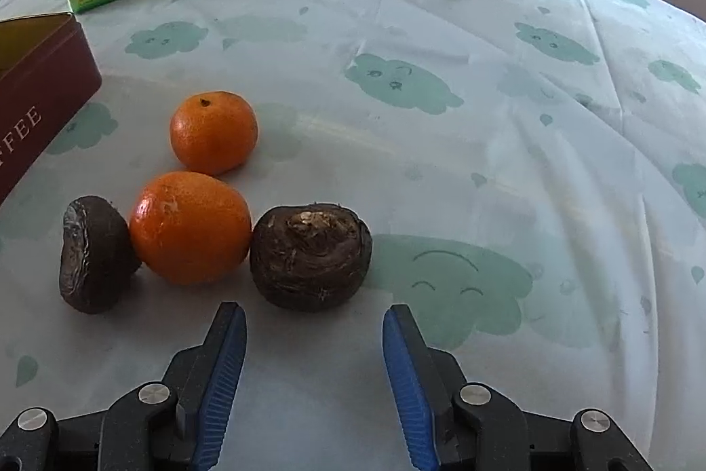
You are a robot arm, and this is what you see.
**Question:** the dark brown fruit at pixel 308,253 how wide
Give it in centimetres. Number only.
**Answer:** 3.8

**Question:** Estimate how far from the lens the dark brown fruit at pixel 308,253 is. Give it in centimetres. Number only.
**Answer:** 12.7

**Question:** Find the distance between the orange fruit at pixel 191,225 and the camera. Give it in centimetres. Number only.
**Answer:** 12.1

